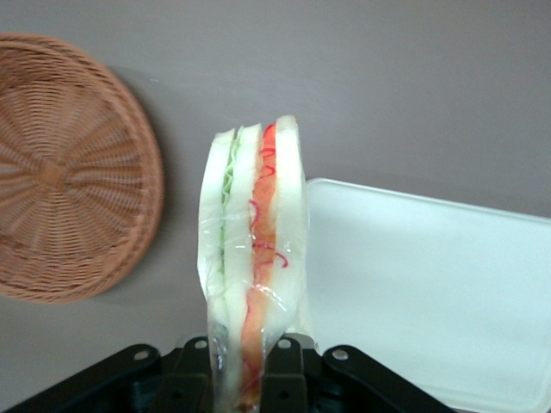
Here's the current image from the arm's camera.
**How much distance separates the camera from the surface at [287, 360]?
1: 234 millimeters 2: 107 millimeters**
2

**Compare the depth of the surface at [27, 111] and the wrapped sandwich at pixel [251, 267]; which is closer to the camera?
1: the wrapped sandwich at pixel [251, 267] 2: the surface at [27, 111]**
1

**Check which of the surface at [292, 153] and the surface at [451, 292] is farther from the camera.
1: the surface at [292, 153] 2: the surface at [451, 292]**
2

